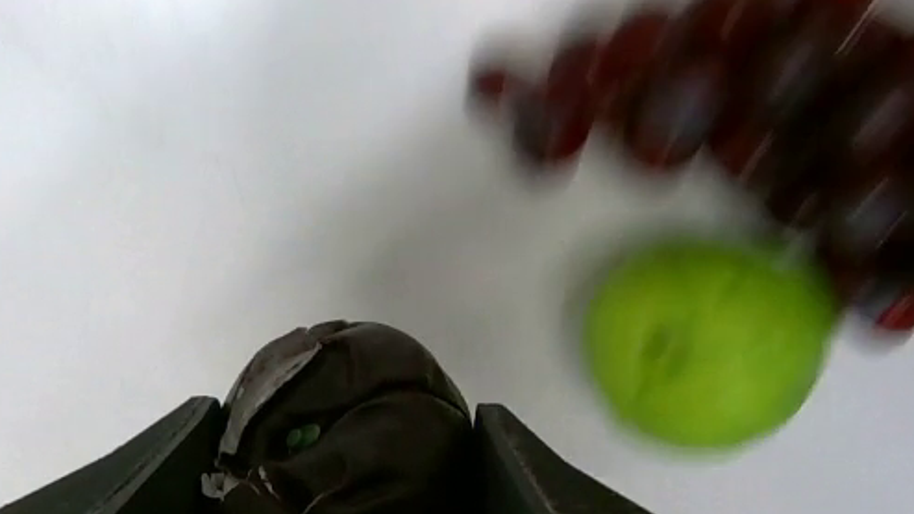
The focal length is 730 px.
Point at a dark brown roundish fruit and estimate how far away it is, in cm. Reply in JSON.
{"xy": [341, 477], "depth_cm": 11.6}
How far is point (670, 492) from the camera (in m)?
0.289
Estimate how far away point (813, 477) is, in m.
0.285
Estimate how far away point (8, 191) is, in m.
0.231
